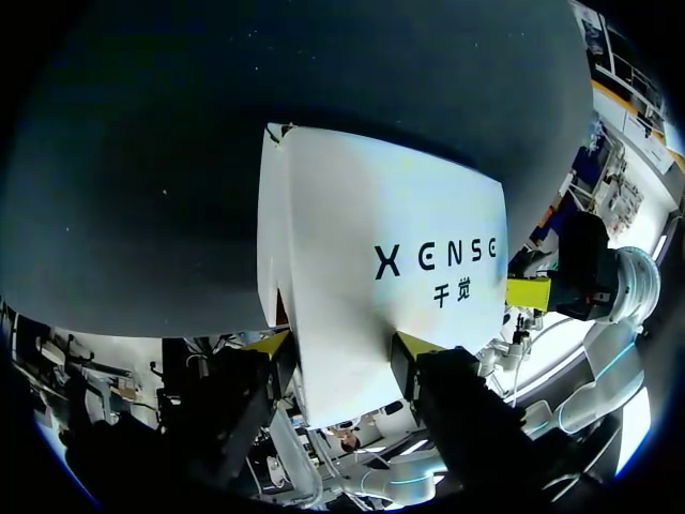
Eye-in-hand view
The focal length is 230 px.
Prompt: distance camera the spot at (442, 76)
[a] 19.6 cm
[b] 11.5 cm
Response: [b]

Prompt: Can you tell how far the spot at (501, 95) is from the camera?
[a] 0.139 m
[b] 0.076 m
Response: [a]

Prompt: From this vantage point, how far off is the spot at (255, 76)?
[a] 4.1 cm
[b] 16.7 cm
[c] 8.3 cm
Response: [c]

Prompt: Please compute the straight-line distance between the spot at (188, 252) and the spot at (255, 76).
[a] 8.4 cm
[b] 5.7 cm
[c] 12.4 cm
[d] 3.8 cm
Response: [c]

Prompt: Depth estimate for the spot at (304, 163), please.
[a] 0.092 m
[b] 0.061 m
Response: [a]

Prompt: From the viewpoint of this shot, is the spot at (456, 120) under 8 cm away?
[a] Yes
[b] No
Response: [b]

